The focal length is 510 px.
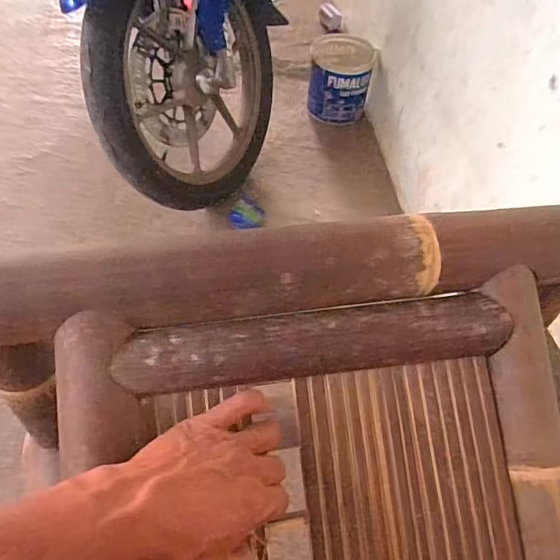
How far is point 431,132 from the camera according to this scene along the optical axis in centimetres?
108.5

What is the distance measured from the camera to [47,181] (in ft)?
4.268

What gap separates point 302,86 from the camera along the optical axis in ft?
4.994

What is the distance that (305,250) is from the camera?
1.335ft

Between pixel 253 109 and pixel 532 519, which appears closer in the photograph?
pixel 532 519

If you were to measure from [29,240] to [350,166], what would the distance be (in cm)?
85.5

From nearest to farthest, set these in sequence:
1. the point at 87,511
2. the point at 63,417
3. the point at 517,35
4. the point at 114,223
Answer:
the point at 87,511, the point at 63,417, the point at 517,35, the point at 114,223

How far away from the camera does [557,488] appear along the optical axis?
41.2 cm

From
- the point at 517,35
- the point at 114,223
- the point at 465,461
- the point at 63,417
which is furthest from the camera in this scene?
the point at 114,223

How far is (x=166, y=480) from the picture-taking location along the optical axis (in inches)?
12.40

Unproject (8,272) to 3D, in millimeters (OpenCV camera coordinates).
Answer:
(-202, -6, 380)

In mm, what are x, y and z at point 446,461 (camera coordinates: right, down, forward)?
(136, 148, 417)

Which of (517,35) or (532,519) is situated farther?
(517,35)

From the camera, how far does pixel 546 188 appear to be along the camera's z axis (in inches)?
29.14

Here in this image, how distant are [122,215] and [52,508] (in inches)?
41.61

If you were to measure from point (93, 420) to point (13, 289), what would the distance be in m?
0.115

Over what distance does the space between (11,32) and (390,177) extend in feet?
4.172

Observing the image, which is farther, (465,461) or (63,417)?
(465,461)

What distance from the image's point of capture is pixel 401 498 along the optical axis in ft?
1.338

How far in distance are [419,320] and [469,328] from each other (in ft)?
0.141

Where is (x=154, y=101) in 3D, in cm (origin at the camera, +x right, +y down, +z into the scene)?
(-26.7, -37.9, 108.1)

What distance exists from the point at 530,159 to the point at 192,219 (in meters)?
0.727

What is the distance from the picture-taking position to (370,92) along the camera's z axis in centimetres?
141.1
